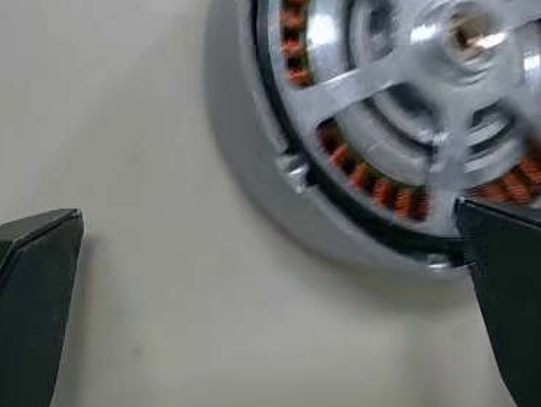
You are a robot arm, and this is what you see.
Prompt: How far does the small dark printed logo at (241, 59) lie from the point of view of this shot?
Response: No small dark printed logo in view

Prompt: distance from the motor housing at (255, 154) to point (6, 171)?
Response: 0.047 m

